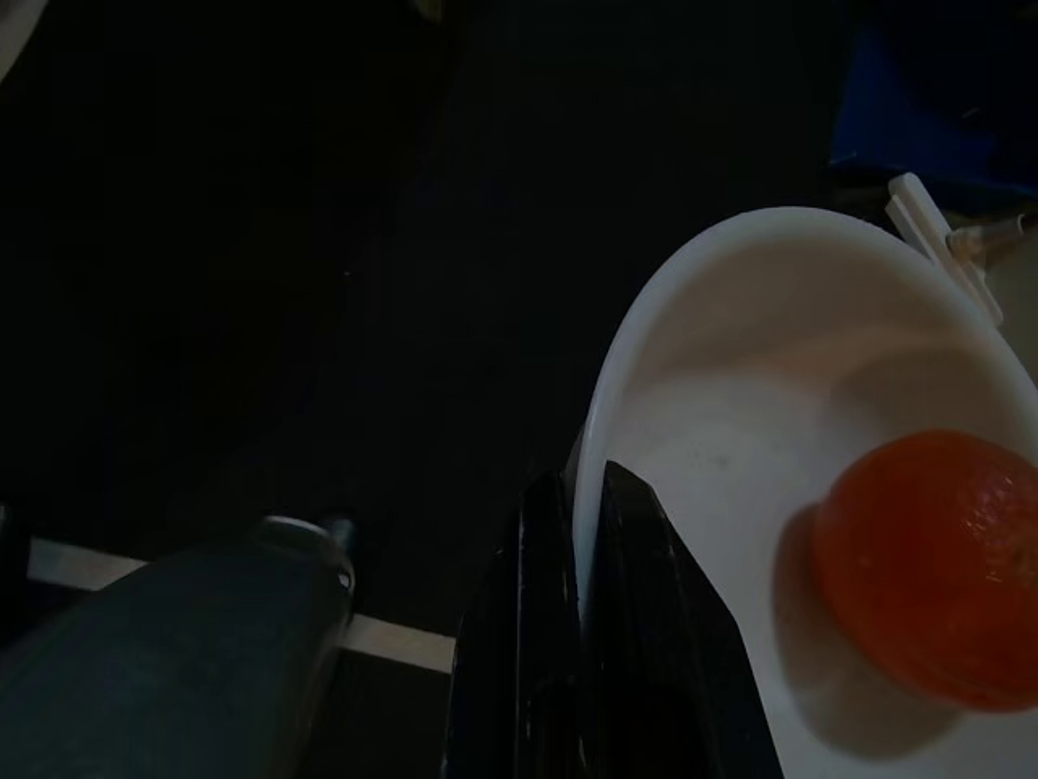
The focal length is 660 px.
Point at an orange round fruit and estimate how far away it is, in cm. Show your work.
Position in the image: (925, 542)
Edges: (925, 432), (925, 693)
Size in pixels = 693 − 432 = 261 px
Physical size ≈ 4.8 cm
Depth = focal length × physical size / size in pixels = 660 × 4.8 / 261 = 12.1 cm
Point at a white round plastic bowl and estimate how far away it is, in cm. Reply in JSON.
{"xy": [795, 341], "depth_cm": 14.3}
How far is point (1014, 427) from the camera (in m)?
0.131
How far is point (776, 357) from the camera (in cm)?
14.4
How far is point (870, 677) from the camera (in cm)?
13.1
